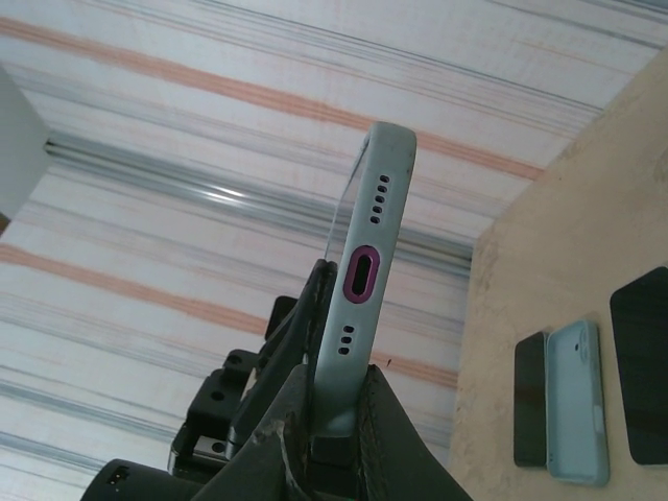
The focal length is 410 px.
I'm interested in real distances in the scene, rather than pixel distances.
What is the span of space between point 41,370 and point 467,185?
0.820 meters

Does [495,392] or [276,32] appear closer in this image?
[276,32]

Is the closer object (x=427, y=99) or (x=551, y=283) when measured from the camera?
(x=551, y=283)

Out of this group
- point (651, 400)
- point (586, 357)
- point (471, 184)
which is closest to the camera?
point (651, 400)

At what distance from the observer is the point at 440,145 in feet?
2.073

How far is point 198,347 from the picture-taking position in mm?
774

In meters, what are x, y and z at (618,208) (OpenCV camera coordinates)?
(0.296, -0.041, 0.421)

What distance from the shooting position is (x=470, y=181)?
686 millimetres

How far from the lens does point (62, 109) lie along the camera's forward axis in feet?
2.642

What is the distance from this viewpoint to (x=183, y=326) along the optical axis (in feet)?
2.584

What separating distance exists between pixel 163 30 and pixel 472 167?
1.644 ft

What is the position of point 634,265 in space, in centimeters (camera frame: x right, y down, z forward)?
(28.0, 1.6, 37.7)

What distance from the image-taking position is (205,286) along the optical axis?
82.3cm

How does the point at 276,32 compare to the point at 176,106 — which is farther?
the point at 176,106

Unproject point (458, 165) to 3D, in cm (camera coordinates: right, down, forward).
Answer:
(20.4, -13.3, 65.9)

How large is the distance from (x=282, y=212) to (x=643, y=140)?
63.4 cm

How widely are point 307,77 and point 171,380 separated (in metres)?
0.572

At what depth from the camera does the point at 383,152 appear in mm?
92

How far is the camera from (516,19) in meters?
0.436

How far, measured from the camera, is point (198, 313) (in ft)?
2.623

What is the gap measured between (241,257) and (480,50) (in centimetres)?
57.9

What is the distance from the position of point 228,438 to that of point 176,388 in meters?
0.635

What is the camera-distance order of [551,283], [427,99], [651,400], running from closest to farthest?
[651,400]
[551,283]
[427,99]
